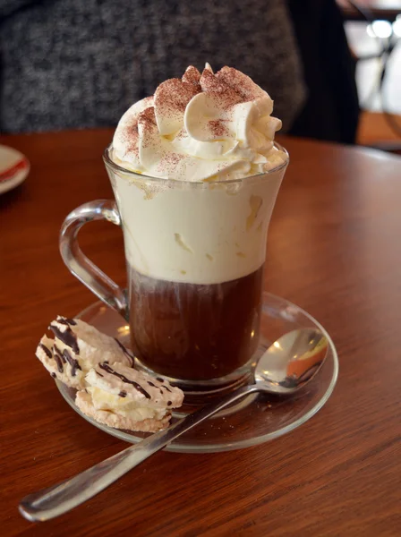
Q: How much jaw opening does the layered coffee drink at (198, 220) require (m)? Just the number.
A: 0.067
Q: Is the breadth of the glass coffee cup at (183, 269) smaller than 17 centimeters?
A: Yes
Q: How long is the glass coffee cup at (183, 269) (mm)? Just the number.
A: 121
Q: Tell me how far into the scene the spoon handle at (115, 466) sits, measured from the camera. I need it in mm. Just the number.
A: 354
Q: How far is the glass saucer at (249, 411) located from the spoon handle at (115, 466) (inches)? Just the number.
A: 3.1
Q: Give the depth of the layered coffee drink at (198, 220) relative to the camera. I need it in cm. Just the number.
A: 39.3
